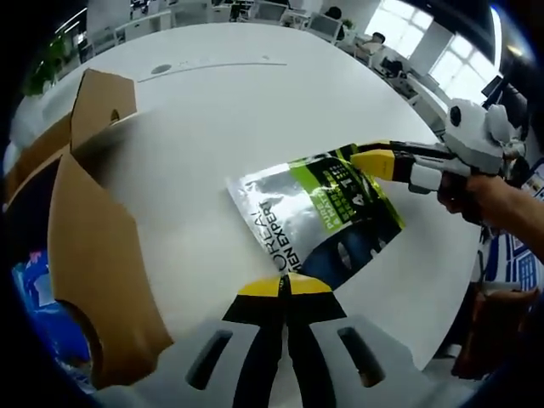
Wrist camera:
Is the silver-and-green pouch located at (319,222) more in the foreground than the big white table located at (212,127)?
Yes.
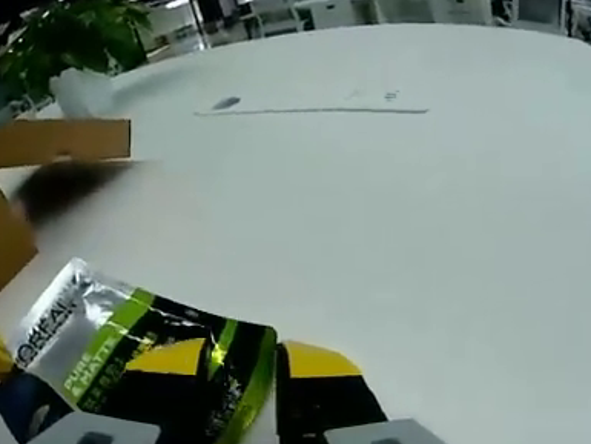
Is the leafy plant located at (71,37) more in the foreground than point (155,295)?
No.
